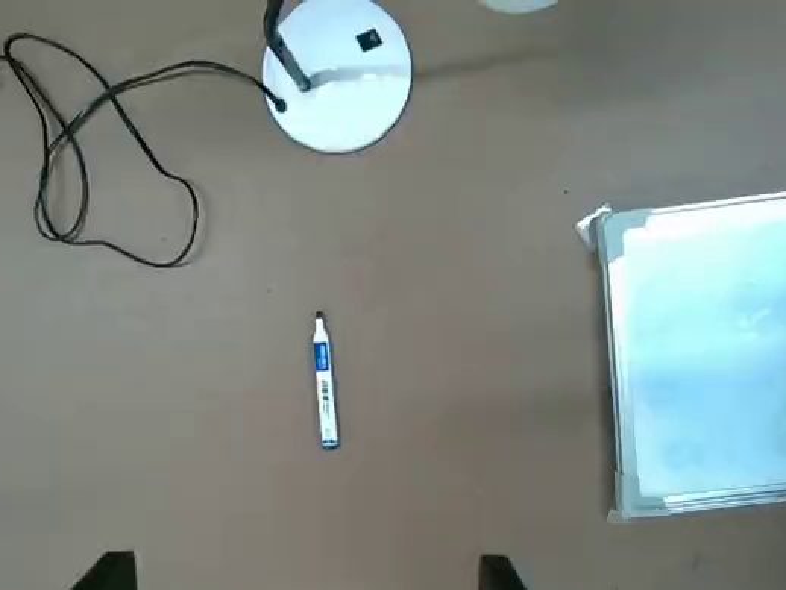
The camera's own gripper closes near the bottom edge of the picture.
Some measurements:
Wrist image vertical direction from the gripper axis for the marker: up
distance from camera to the marker: 58 centimetres
